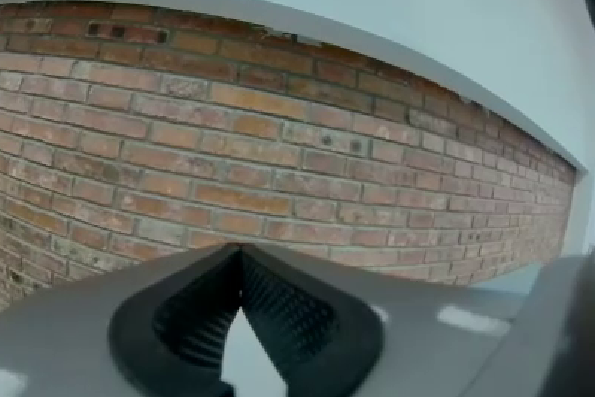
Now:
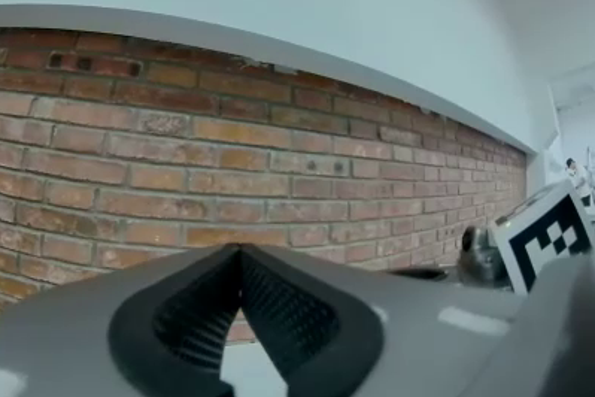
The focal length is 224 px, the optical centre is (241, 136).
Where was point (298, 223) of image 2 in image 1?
[305, 195]
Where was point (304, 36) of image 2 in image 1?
[322, 6]
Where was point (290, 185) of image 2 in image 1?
[300, 157]
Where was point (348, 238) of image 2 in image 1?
[357, 220]
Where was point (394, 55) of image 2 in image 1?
[427, 32]
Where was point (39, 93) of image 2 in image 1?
[79, 57]
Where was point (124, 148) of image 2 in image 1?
[148, 107]
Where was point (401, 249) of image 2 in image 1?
[416, 244]
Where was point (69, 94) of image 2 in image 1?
[103, 59]
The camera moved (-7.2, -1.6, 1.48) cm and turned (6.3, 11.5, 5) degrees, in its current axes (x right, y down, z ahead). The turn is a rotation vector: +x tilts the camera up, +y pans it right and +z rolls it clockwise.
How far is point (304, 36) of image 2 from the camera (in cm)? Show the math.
In image 1: (322, 6)
Lens distortion: too large to triangulate
Estimated depth ≈ 41.3 cm
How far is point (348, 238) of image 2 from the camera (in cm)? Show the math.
In image 1: (357, 220)
Lens distortion: too large to triangulate
Estimated depth ≈ 52.8 cm
